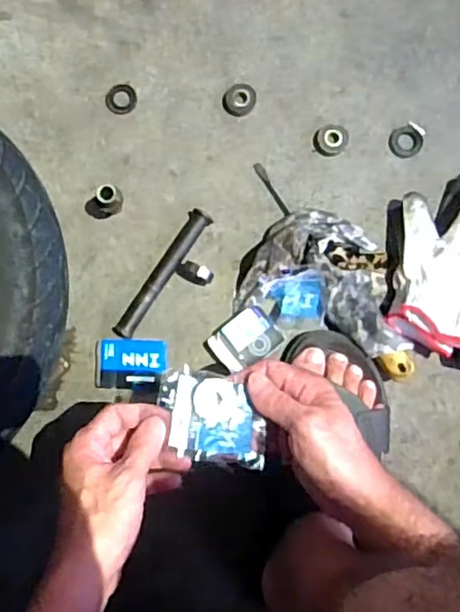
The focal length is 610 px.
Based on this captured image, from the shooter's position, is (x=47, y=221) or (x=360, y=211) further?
(x=360, y=211)

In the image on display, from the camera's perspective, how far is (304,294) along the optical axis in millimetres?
595

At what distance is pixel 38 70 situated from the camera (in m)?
0.61

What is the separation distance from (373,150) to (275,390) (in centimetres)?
30.1

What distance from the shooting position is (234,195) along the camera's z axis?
62.0 centimetres

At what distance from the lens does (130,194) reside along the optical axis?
60.8 cm

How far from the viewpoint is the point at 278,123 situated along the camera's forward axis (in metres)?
0.63

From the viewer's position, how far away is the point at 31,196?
0.51 metres

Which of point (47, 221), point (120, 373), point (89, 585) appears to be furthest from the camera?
point (120, 373)

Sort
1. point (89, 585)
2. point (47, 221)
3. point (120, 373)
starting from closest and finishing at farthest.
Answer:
point (89, 585), point (47, 221), point (120, 373)

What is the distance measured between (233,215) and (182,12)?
227 millimetres

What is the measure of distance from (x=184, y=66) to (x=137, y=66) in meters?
0.05

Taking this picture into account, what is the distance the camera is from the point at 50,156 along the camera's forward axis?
23.90 inches

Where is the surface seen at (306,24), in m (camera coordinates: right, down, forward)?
(0.079, -0.297, 0.636)

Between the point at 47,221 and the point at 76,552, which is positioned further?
the point at 47,221

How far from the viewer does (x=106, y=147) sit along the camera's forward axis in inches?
24.07

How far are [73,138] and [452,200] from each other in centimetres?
38.5

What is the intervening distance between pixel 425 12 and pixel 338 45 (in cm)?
9.7

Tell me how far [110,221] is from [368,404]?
30.4cm

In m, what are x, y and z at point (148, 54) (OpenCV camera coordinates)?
(-0.086, -0.265, 0.620)

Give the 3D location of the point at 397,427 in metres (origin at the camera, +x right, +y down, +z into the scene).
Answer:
(0.160, 0.117, 0.619)

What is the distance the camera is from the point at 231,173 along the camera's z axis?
2.036ft
